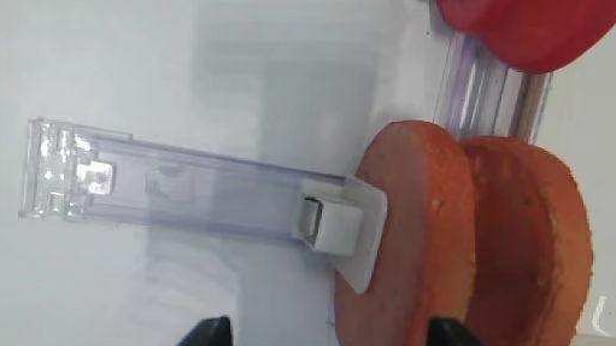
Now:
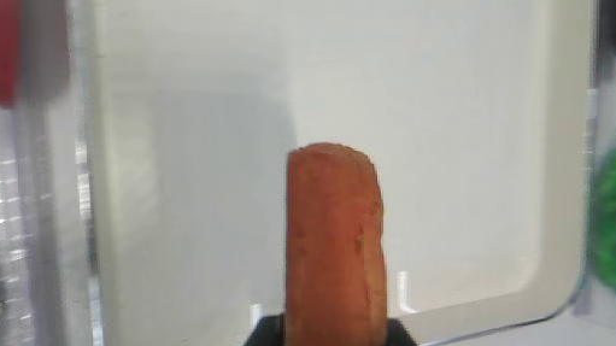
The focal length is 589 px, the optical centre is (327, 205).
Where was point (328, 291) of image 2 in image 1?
moved
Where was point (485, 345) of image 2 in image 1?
out of view
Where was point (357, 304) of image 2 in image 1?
moved
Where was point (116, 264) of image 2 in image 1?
hidden
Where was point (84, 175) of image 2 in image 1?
hidden
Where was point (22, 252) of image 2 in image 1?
hidden
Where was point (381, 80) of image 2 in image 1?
out of view
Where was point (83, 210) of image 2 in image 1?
hidden
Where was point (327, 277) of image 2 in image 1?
moved
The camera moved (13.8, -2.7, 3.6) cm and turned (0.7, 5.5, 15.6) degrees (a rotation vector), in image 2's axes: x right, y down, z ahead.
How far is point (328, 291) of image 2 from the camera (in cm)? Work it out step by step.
Match in image 1: it moved, so can't triangulate
Depth ≈ 9.5 cm
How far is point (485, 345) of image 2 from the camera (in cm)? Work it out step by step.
Match in image 1: out of view, so can't triangulate
Depth ≈ 33.0 cm
